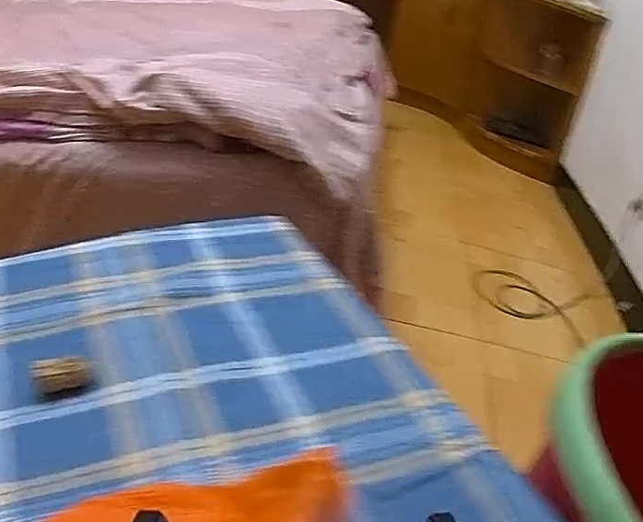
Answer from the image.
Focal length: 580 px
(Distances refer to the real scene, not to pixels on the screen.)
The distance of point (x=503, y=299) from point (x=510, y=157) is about 3.8 ft.
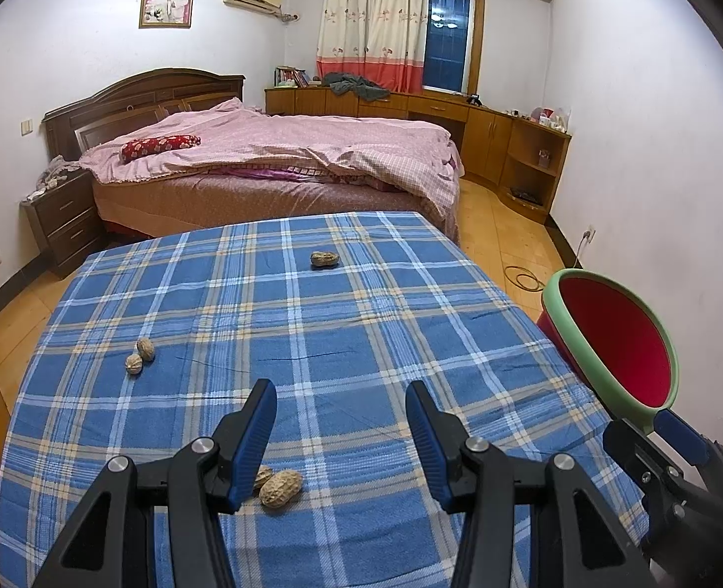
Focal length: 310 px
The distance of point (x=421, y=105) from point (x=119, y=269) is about 10.2 ft.
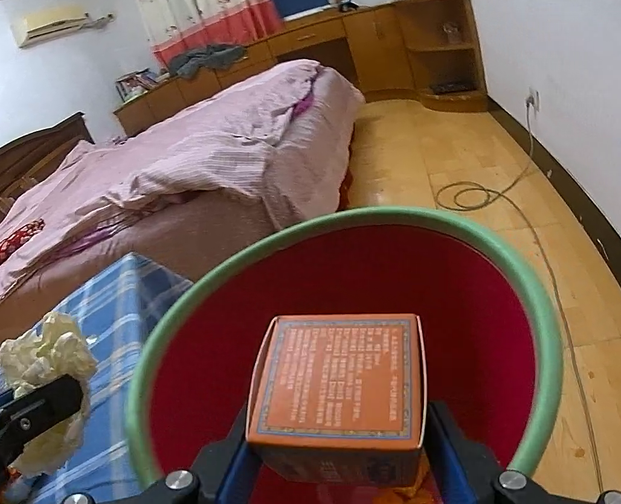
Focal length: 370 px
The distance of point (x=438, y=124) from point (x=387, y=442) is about 7.4 ft.
